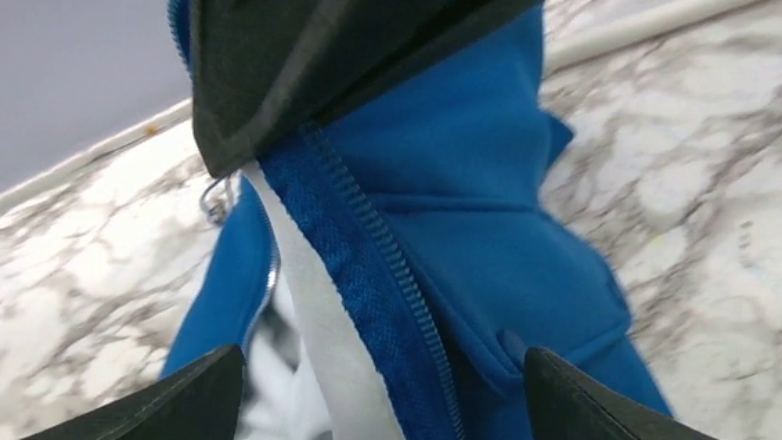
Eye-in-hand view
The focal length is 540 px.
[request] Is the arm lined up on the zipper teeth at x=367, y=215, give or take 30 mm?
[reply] No.
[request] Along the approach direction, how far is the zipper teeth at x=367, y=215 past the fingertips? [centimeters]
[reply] 0.8 cm.
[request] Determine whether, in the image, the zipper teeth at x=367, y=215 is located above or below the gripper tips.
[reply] Above.
